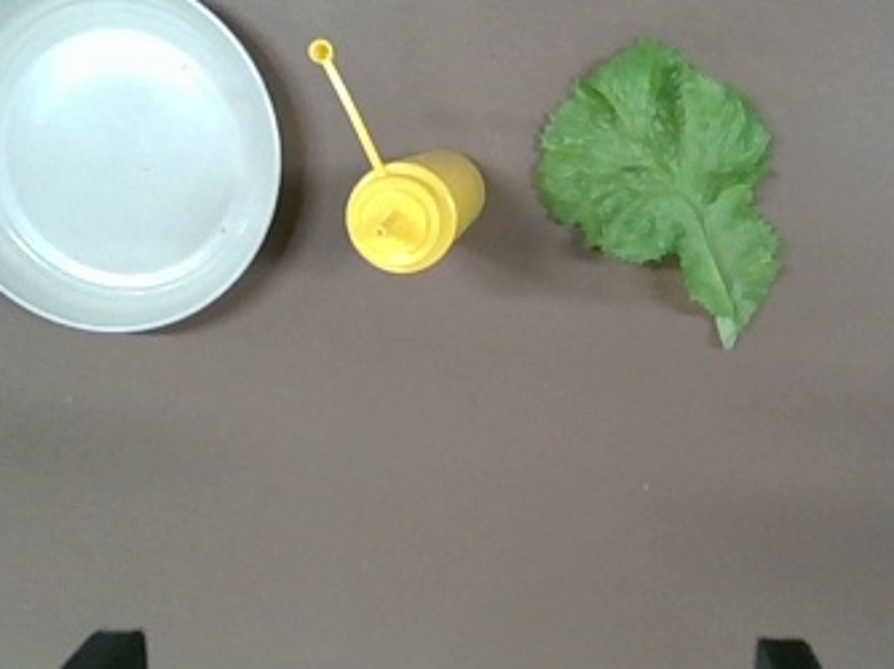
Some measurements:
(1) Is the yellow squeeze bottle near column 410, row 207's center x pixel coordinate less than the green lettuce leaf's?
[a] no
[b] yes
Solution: b
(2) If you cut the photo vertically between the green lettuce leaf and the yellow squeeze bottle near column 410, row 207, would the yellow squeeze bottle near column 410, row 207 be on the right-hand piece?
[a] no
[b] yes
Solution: a
